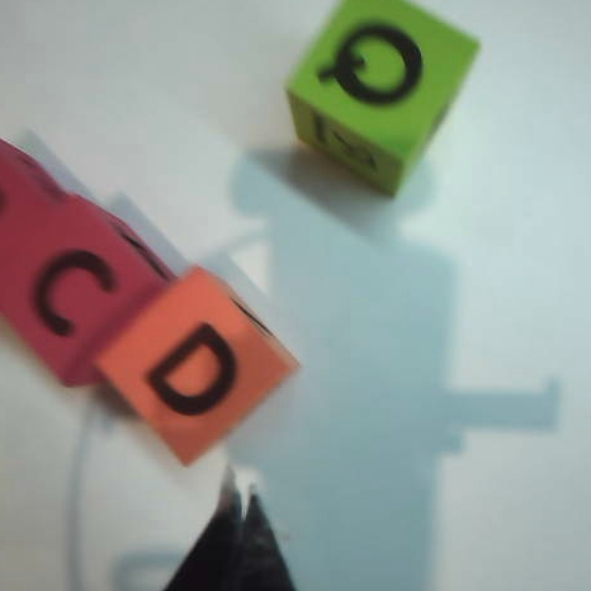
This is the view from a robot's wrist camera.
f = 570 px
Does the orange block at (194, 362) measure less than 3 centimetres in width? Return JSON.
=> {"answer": false}
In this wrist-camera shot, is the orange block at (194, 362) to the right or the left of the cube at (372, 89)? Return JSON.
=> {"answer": "left"}
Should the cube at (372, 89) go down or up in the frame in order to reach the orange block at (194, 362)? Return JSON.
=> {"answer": "down"}
